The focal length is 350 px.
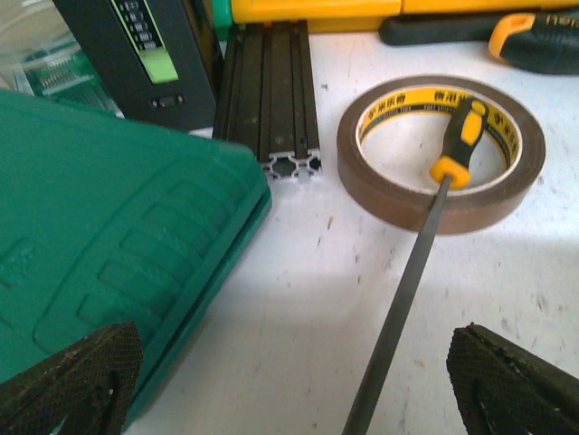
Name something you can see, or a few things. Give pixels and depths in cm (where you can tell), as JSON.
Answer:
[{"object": "green case", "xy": [109, 236], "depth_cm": 12.9}, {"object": "yellow-handled screwdriver", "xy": [425, 227], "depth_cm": 14.3}, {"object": "brown tape roll", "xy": [441, 149]}]

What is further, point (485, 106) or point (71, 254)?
point (485, 106)

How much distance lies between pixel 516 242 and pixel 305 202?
0.10 m

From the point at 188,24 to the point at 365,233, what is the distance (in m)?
0.14

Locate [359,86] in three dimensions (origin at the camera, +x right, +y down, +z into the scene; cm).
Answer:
(4.3, -9.1, 23.7)

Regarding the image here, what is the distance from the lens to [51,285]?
4.75 inches

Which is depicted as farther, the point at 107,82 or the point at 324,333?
the point at 107,82

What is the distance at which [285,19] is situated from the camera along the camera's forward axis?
0.26 m

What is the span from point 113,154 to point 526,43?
0.24 m

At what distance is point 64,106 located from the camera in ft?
0.61

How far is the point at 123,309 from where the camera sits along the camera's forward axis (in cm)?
11.4

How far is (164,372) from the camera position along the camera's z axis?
13.3 centimetres

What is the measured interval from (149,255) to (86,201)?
0.04 meters

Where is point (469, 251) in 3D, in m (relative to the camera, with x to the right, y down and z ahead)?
(0.079, 0.013, 0.159)

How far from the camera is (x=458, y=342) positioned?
90 millimetres

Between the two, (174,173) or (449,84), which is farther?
(449,84)

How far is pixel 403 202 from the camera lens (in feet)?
0.52

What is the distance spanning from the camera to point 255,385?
0.14 metres
